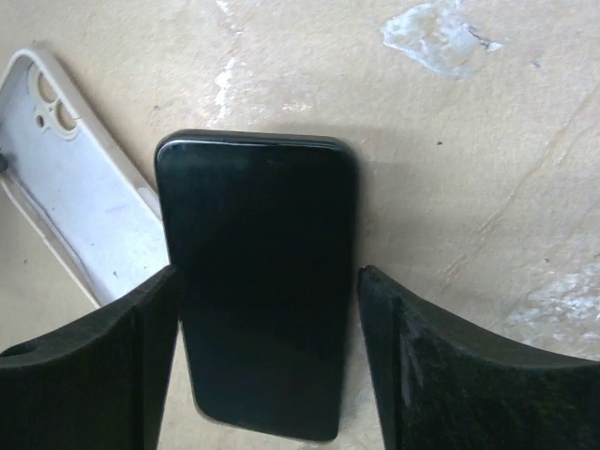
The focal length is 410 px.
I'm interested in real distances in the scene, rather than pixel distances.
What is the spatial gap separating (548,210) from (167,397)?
0.21m

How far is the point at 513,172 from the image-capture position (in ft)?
0.47

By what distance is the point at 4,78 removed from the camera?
197mm

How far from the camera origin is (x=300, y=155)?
0.12 metres

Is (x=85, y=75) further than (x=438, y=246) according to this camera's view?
Yes

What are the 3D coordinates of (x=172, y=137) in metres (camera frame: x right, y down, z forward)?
(-0.041, -0.028, 0.128)

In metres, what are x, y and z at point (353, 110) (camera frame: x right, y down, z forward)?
(0.020, -0.043, 0.154)

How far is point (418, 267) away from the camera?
163mm

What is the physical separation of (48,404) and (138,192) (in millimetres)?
148

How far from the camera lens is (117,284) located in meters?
0.22

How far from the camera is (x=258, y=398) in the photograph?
0.17 meters

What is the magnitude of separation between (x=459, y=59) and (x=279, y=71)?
0.06m

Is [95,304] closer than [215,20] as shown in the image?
No

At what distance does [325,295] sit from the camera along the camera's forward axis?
0.471 feet

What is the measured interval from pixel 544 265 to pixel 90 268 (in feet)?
0.72

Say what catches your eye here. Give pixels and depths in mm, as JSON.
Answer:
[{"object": "flat black phone", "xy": [263, 217], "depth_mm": 134}]

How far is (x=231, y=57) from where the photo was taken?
0.16 m
